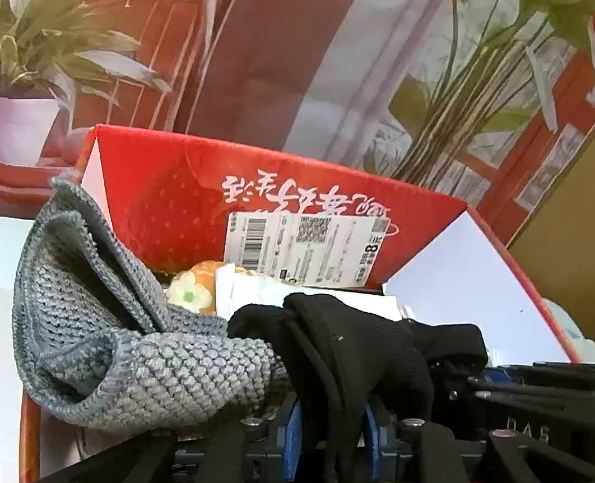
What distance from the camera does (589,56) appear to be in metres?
0.391

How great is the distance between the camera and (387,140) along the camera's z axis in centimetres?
46.1

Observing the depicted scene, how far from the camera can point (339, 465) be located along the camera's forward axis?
0.388 ft

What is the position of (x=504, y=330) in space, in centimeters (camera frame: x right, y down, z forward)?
(14.8, 6.0, 26.7)

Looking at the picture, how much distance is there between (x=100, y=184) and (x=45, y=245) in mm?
130

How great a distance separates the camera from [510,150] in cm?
48.1

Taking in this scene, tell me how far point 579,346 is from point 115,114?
2.088 ft

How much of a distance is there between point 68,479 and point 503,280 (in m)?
0.297

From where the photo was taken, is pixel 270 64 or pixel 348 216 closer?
pixel 348 216

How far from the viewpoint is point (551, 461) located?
68 millimetres

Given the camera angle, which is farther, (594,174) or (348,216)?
(594,174)

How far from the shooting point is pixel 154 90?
38.0 cm

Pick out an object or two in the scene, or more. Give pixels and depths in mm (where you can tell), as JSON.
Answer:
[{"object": "grey knitted cloth", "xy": [144, 352], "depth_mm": 85}, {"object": "black glove", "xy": [362, 352]}, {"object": "open red box", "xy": [284, 205], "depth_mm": 288}]

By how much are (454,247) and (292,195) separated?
0.143 metres

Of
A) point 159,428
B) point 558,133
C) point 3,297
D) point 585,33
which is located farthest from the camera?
point 558,133

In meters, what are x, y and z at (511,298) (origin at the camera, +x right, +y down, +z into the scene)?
(0.155, 0.038, 0.272)

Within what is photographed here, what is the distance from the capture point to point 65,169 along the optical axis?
410 mm

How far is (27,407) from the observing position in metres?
0.098
